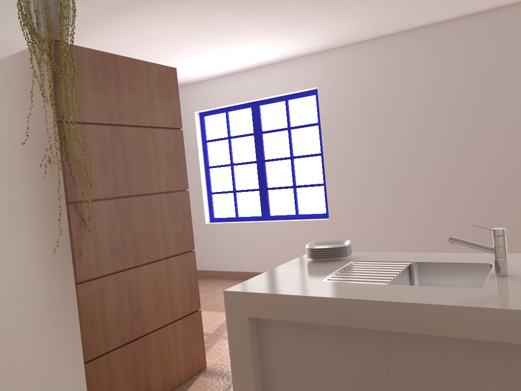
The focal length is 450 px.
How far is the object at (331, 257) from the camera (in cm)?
228.1
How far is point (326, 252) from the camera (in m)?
2.271
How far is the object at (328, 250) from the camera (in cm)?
228.0
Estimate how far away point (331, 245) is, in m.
2.270
